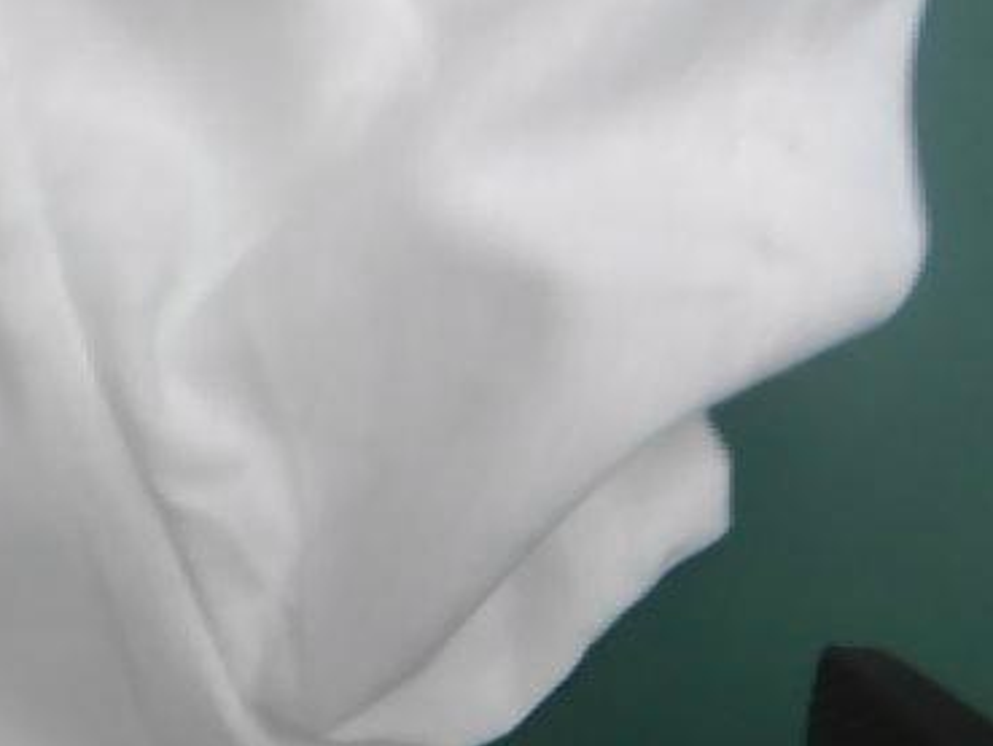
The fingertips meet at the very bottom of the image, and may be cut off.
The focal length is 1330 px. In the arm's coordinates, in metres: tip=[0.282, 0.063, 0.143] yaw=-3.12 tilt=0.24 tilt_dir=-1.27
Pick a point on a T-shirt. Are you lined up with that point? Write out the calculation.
T-shirt: at (305, 421)
Spot straight below the gripper: (396, 544)
Gap right in the image ~ -0.014 m
Gap up in the image ~ 0.017 m
Image right, in the arm's axes = (cos(yaw), sin(yaw)) = (cos(-3.12), sin(-3.12)) = (-1.000, -0.022)
Image up, in the arm's axes = (-sin(yaw), cos(yaw)) = (0.022, -1.000)
Move = gap right * image right + gap up * image up = -0.014 * (-1.000, -0.022) + 0.017 * (0.022, -1.000) = (0.014, -0.017) m
Goal = tip + move = (0.282, 0.063) + (0.014, -0.017) = (0.296, 0.046) m
Length of the move = sqrt(0.014**2 + (-0.017)**2) = 0.022 m
Lined up (within 0.02 m)? 0.022 >= 0.02, so no
